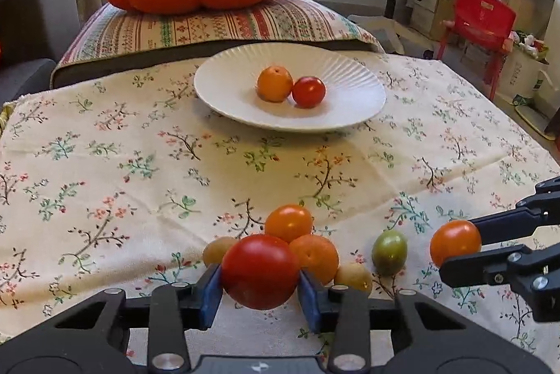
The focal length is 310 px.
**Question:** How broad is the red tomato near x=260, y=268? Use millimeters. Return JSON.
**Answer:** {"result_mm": 35}

